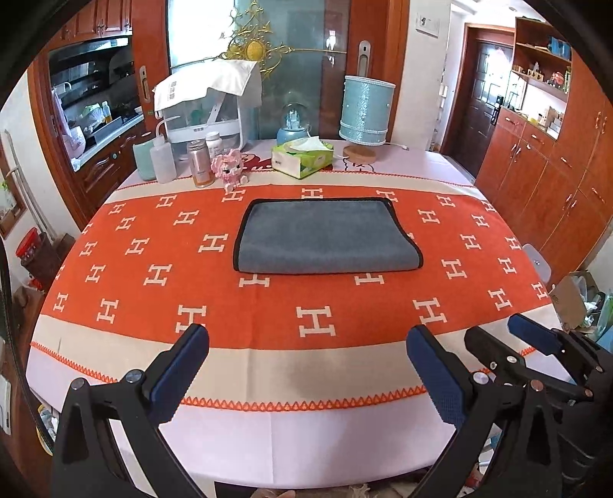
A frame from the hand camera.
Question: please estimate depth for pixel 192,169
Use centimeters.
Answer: 48.6 cm, roughly.

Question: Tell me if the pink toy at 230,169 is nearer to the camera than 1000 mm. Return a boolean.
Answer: True

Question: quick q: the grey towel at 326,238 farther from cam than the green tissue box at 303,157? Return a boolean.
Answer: False

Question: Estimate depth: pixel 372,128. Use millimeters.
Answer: 532 mm from the camera.

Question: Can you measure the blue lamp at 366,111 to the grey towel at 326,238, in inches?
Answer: They're about 14.9 in apart.

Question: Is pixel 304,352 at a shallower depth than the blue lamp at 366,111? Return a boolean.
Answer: True

